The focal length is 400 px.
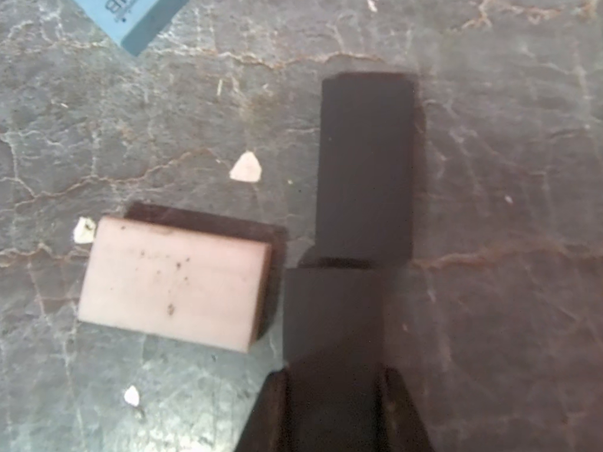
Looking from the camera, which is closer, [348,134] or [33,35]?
[348,134]

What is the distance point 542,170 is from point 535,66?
0.028 meters

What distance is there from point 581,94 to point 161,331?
127mm

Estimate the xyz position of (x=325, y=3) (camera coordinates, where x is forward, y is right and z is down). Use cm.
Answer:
(11.3, 0.7, -6.3)

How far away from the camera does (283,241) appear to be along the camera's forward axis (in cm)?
11.1

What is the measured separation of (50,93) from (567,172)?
15.2cm

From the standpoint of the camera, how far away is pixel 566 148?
0.336 feet

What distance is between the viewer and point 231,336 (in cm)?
10.2

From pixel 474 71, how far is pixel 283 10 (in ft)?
0.195

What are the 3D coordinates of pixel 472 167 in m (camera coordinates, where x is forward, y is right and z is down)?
(0.105, 0.048, -0.015)

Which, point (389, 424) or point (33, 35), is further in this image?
point (33, 35)

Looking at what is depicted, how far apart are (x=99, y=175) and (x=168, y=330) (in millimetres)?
48

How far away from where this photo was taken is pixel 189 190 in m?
0.116

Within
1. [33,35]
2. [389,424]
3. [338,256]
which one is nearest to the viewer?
[389,424]

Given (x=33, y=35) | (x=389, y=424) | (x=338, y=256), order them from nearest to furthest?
(x=389, y=424) → (x=338, y=256) → (x=33, y=35)

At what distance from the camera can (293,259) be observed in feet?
0.364

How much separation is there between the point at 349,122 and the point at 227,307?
5.3 centimetres

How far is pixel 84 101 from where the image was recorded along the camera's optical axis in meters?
0.121

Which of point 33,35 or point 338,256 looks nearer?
point 338,256

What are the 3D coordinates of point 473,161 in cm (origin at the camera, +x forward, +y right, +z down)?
(10.5, 4.8, -1.7)

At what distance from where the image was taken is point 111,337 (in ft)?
0.383

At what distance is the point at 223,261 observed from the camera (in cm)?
10.3

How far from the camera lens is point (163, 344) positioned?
11.5 cm
